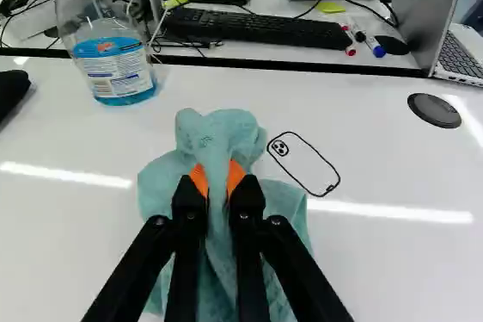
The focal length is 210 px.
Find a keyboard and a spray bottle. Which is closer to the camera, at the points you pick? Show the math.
Keyboard: pixel (184, 22), depth ≈ 47.5 cm
Spray bottle: pixel (101, 40), depth ≈ 27.6 cm
Depths: 27.6 < 47.5
Answer: spray bottle
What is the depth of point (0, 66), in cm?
43.2
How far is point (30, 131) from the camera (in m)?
0.322
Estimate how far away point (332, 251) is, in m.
0.225
